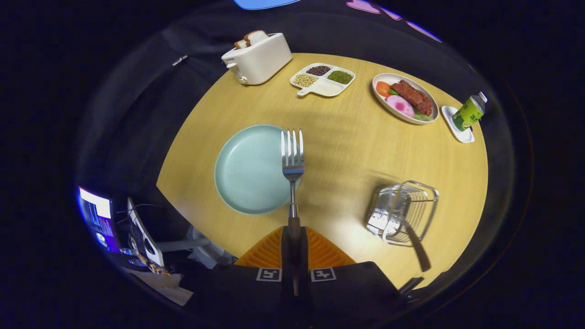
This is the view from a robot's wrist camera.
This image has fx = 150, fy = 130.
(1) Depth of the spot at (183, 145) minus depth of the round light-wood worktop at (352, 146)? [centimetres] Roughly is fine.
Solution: By about 11 cm.
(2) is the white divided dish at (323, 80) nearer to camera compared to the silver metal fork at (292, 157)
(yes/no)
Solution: no
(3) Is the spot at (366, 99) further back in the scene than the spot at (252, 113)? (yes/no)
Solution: no
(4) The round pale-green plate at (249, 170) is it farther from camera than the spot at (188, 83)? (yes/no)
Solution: no
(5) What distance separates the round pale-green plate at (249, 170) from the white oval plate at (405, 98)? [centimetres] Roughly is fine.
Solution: My estimate is 45 cm.
